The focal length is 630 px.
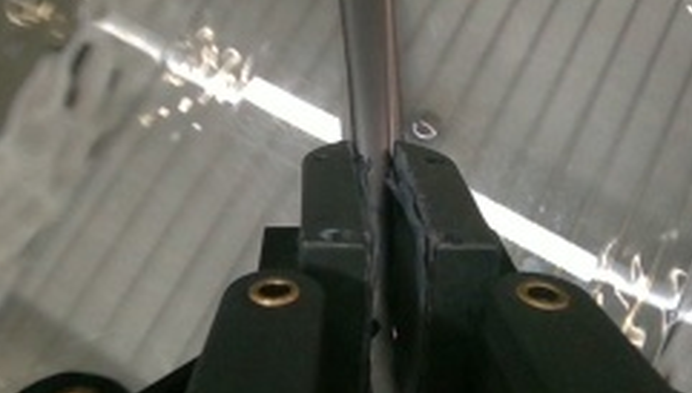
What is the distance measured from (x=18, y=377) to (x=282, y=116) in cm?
9.5

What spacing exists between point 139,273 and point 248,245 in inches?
1.15

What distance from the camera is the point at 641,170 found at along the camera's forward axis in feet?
0.546

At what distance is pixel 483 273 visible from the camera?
7.9 centimetres

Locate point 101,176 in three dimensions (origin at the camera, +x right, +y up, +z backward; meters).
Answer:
(-0.066, 0.006, -0.166)

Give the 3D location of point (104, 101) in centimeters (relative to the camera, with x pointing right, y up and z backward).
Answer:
(-6.8, 2.7, -17.1)

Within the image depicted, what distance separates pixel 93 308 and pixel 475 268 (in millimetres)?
116

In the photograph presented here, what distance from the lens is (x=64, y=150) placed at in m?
0.168

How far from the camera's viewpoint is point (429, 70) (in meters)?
0.173

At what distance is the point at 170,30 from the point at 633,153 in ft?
0.431

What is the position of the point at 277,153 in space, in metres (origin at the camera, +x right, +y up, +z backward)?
(-0.019, 0.012, -0.167)

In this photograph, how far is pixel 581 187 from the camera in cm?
16.5

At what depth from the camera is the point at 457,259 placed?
0.078 meters

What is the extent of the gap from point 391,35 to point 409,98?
0.059 feet

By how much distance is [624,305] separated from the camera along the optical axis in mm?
159

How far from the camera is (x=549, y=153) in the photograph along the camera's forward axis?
16.7 cm

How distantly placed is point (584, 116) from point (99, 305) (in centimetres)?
13.7

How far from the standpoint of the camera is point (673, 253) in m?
0.162
